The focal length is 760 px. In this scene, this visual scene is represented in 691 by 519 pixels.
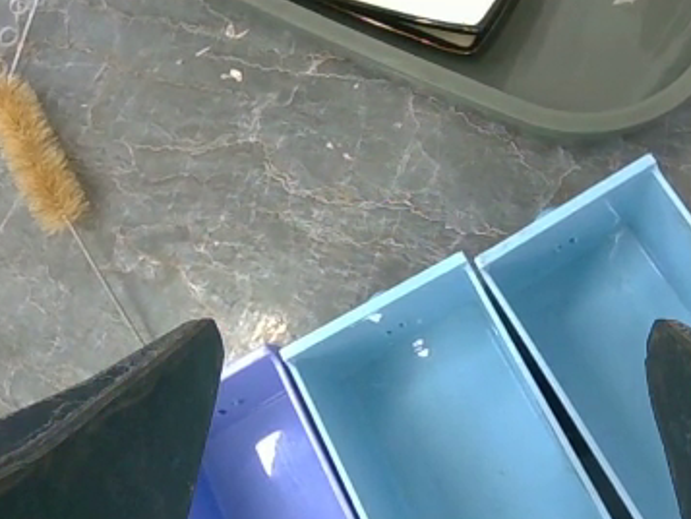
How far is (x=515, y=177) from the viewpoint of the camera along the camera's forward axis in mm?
343

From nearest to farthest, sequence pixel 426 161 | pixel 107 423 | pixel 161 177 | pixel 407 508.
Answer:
pixel 107 423 → pixel 407 508 → pixel 426 161 → pixel 161 177

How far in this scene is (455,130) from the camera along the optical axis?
0.355m

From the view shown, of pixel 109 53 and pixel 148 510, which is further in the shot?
pixel 109 53

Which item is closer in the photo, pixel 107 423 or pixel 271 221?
pixel 107 423

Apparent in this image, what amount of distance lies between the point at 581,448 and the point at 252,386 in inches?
5.18

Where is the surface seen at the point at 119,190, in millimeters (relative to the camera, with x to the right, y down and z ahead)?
(-110, -34, 388)

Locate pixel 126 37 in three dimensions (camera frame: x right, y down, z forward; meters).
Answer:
(-0.113, -0.116, 0.407)

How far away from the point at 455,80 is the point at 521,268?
0.078 m

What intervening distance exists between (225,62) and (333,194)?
93mm

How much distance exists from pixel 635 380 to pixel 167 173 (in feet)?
0.789

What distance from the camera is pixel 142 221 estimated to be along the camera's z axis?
38.1cm

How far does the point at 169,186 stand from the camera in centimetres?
38.2

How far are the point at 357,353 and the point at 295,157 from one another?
0.363 ft

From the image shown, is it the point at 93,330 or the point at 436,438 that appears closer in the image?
the point at 436,438

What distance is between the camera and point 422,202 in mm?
350

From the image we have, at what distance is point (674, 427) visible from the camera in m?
0.127

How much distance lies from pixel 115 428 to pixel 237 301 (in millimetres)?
254

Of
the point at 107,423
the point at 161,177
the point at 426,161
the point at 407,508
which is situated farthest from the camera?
the point at 161,177

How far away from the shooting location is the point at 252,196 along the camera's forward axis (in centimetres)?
37.1

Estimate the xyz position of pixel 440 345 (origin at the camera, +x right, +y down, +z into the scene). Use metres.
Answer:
(0.042, 0.037, 0.328)

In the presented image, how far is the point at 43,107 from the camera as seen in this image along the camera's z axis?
0.409 metres

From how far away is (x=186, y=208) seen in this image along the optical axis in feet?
1.238
